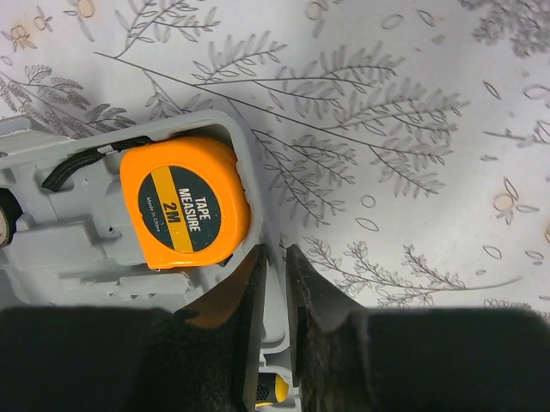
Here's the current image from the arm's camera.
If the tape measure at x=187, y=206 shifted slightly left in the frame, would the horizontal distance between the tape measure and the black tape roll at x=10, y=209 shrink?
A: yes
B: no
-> A
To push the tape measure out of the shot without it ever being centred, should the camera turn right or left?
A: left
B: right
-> B
